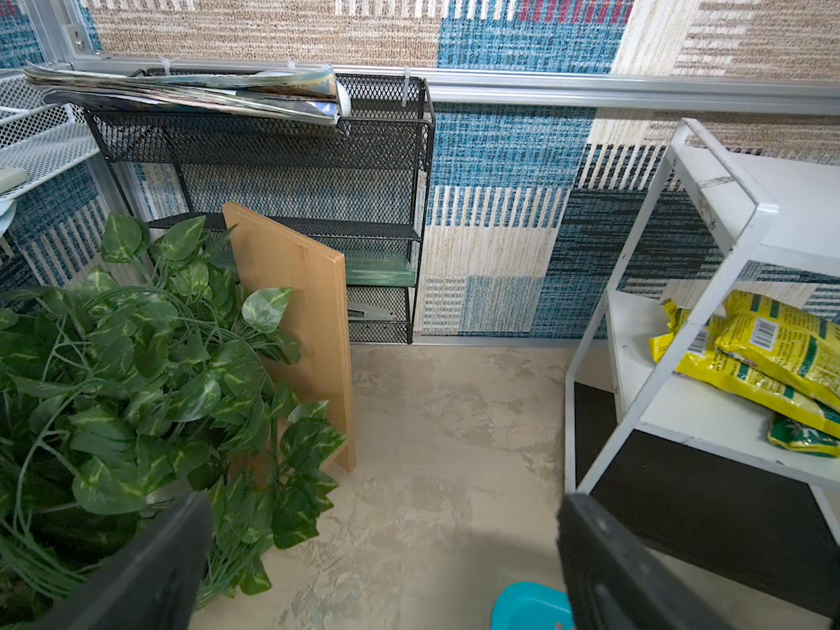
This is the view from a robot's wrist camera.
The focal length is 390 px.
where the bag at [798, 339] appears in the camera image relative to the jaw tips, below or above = above
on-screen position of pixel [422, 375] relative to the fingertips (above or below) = above
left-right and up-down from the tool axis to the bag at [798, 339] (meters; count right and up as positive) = [0.365, -0.101]
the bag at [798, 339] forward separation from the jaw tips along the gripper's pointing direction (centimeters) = 22.4
